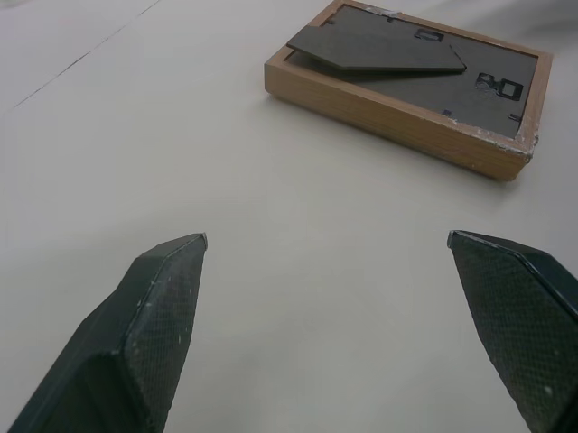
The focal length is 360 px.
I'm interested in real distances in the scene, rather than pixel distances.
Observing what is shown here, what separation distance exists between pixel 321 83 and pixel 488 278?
0.182 meters

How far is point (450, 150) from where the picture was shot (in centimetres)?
22.0

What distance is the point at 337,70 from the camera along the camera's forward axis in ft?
0.788

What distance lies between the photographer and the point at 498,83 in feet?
0.803

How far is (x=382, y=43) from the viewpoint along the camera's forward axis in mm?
258

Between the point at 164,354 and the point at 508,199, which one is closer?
the point at 164,354

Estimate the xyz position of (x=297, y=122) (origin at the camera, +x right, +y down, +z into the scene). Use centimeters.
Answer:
(0.6, -6.5, 24.4)

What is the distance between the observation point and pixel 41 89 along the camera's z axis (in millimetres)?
264

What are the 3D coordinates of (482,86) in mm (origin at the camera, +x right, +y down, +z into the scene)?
(133, -91, 243)

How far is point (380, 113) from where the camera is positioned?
22.7 cm

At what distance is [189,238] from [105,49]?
0.284m

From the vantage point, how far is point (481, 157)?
0.214 m

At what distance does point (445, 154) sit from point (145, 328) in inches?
8.37

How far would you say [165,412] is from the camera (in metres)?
0.069

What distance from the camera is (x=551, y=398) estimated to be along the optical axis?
0.063 meters

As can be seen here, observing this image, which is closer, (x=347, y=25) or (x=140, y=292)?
(x=140, y=292)

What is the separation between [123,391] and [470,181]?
220 millimetres

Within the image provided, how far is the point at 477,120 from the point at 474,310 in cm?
16.8

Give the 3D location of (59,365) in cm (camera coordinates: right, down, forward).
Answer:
(-3.6, 2.3, 5.5)

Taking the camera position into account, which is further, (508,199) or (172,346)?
(508,199)

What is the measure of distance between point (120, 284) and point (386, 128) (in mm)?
202
